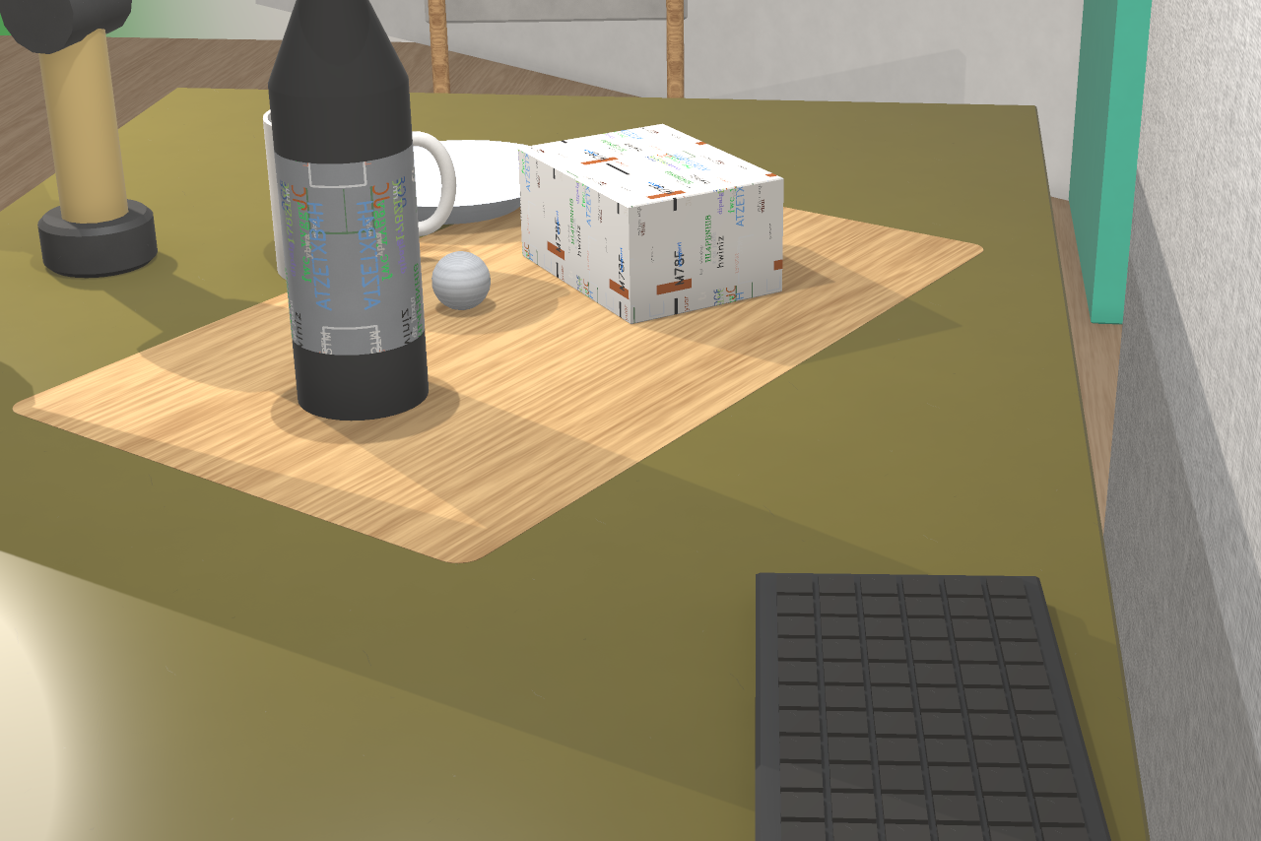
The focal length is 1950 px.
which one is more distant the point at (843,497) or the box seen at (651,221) The box seen at (651,221) is deeper.
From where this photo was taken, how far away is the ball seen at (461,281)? 1237 millimeters, roughly.
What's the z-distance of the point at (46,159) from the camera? 4750 millimeters or so.
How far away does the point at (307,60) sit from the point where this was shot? It's 1028 millimeters away.
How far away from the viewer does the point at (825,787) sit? Approximately 744 millimeters.
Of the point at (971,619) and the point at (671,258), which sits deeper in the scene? I'd go with the point at (671,258).
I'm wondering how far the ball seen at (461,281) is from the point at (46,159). Best guess: 3792 millimeters.
